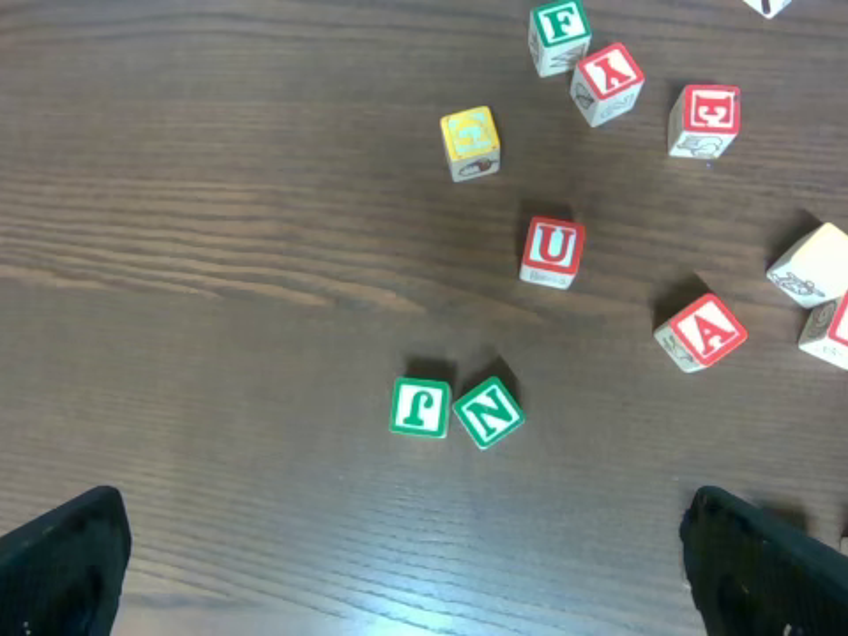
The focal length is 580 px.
**If grasping right here misses the green-framed cube at pixel (550, 41), should the retry be further to the right or left in the camera view?**
Right

**If the gripper ignored the item closer to the image's top edge, which of the green-edged block at pixel (488, 412) or the green-framed cube at pixel (550, 41) would it pick?**
The green-edged block

**Which of the yellow block at pixel (469, 126) or the green-edged block at pixel (488, 412) sits with a smaller gap to the image's lower border?**
The green-edged block

